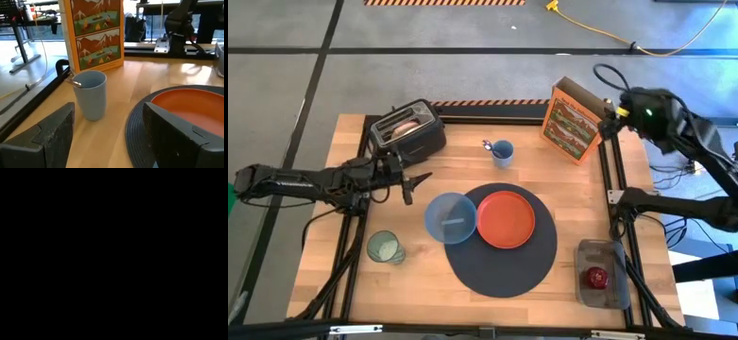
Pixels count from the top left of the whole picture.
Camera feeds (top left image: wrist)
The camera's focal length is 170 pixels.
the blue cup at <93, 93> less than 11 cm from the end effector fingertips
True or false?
false
